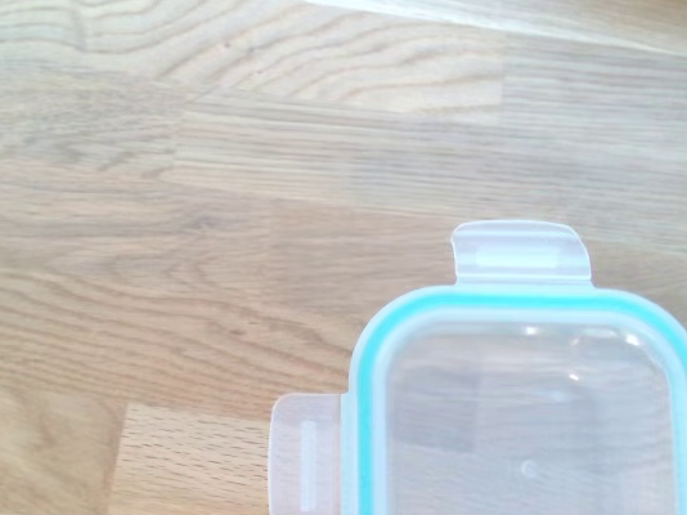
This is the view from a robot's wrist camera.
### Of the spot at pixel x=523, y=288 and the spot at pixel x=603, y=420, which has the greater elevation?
The spot at pixel x=523, y=288

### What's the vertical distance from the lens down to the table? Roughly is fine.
~34cm

